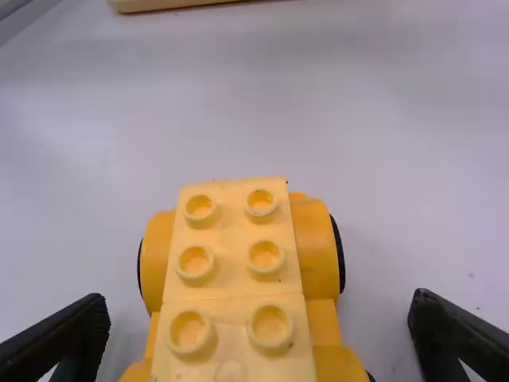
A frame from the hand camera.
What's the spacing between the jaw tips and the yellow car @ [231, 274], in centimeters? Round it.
3 cm.

